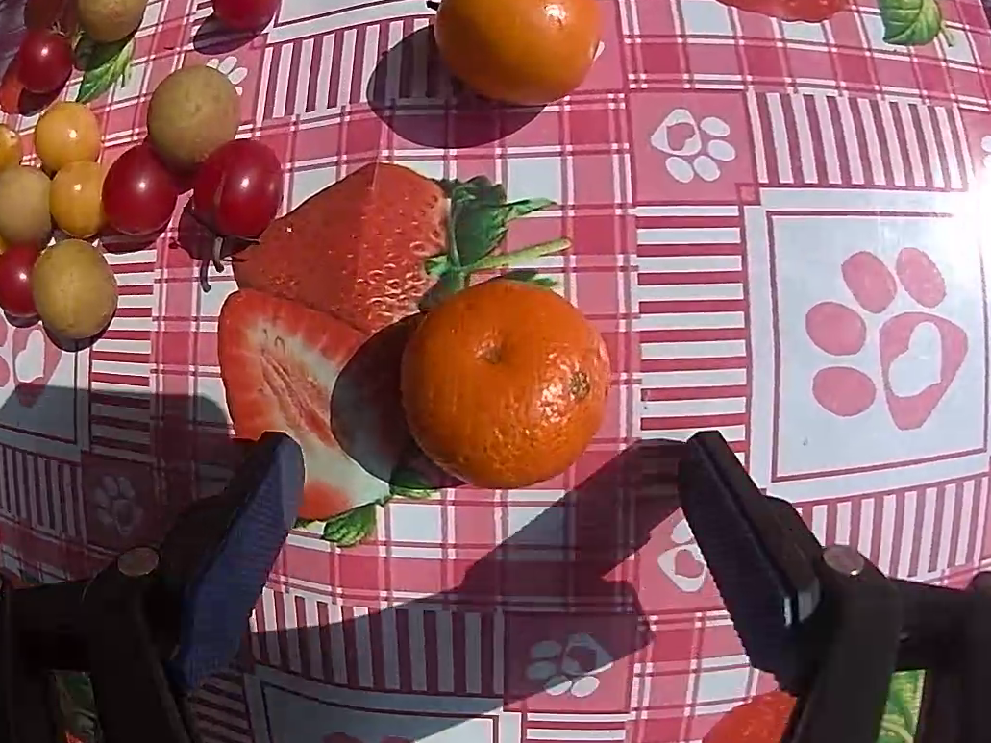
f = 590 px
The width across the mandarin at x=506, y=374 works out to 4 centimeters.
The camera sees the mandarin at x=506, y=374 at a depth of 10 centimeters.
